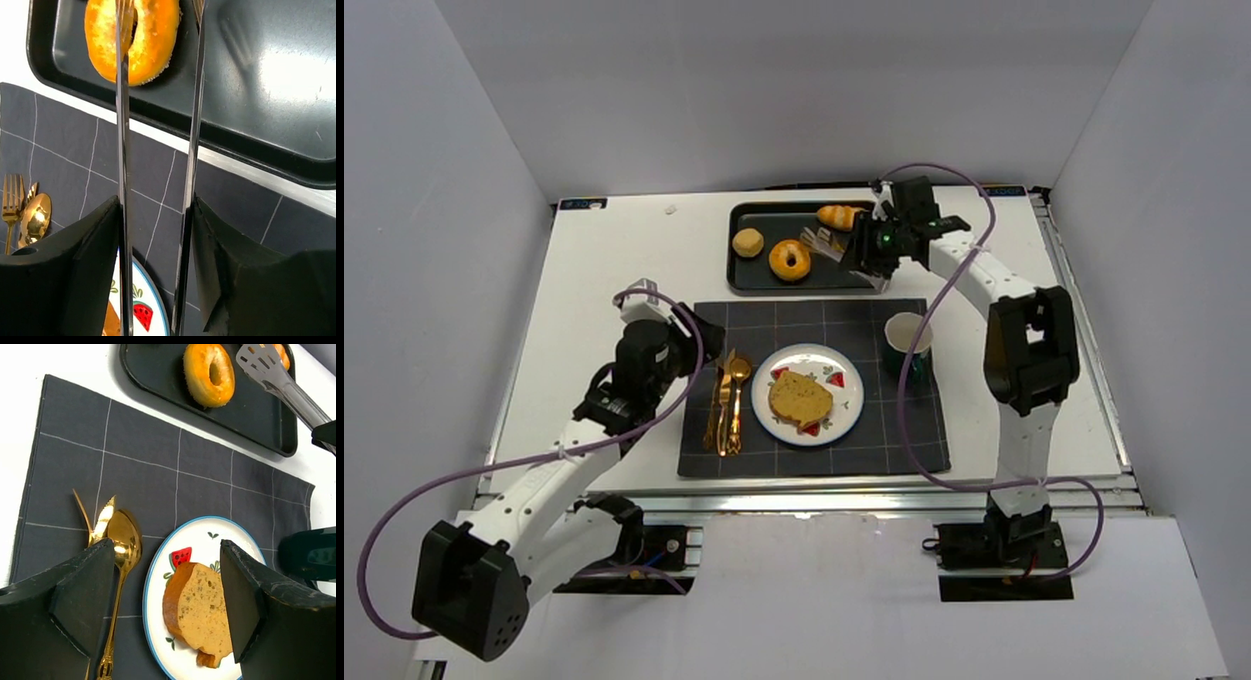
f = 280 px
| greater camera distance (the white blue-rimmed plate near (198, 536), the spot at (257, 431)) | The spot at (257, 431). |
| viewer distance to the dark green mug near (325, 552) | 15 in. |
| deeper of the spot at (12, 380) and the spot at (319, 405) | The spot at (319, 405). |
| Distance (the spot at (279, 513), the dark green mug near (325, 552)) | 4 in. |
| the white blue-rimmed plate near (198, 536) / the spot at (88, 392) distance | 8 in. |
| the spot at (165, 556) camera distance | 12 in. |
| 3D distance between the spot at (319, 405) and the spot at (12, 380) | 24 in. |
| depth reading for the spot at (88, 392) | 12 in. |
